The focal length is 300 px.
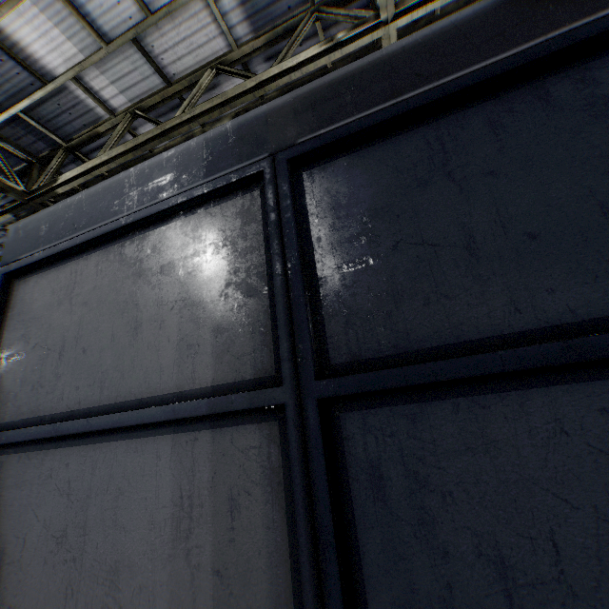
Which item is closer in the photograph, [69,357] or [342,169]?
[342,169]

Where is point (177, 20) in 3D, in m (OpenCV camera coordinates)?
(-2.03, -4.53, 4.86)

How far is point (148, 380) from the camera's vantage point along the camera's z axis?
1.36m

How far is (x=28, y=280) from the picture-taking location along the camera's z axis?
1.94 meters

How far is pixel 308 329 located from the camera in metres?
1.10

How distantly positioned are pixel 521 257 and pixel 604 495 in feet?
2.15

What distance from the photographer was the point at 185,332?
136cm

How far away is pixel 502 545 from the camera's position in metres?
0.79

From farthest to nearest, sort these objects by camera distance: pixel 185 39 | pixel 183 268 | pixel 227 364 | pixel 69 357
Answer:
pixel 185 39 → pixel 69 357 → pixel 183 268 → pixel 227 364

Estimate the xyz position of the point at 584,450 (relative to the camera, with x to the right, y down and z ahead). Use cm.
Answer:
(72, 38, 78)

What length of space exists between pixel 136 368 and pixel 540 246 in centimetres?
165

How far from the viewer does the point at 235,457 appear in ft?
3.65

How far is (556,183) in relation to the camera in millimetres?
988

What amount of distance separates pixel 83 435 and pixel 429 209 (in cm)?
178

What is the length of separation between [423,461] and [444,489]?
0.27ft

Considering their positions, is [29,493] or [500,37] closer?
[500,37]

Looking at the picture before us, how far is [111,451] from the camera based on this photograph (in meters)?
1.32

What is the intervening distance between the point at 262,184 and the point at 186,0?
210 inches

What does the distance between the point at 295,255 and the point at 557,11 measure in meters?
1.28

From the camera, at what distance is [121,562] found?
1.16m

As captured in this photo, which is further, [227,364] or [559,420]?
[227,364]

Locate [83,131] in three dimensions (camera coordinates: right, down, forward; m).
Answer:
(-4.64, -3.62, 6.39)

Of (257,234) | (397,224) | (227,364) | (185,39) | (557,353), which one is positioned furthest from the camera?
(185,39)
